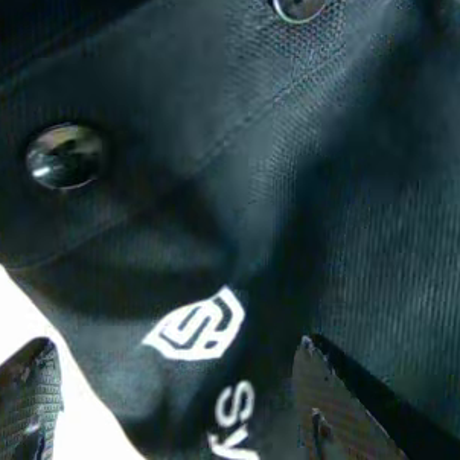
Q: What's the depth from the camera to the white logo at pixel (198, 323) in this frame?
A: Looks like 4 in.
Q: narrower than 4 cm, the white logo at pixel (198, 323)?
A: yes
